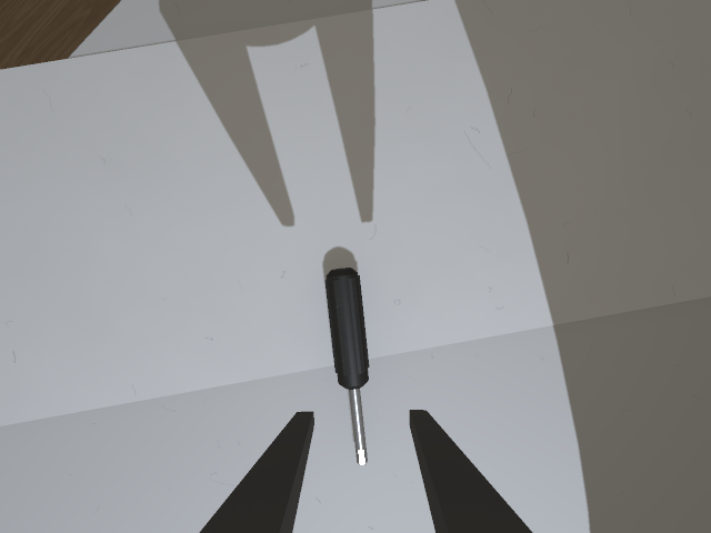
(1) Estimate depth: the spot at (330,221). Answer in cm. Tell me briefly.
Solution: In this image, the depth of the spot at (330,221) is roughly 23.2 centimeters.
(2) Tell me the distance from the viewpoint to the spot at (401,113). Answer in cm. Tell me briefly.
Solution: In this image, the depth of the spot at (401,113) is roughly 22.9 centimeters.
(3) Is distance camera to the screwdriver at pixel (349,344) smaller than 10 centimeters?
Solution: No.
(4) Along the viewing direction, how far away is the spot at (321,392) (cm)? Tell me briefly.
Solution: The spot at (321,392) appears at a camera distance of 24.3 centimeters.
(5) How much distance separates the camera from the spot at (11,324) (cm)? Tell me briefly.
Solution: Measured from the camera, the spot at (11,324) is 23.0 centimeters away.
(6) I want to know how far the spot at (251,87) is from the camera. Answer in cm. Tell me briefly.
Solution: The range from the camera to the spot at (251,87) is 22.4 centimeters.
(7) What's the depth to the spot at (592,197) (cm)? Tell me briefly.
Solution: From the lens, the spot at (592,197) is about 23.7 centimeters away.
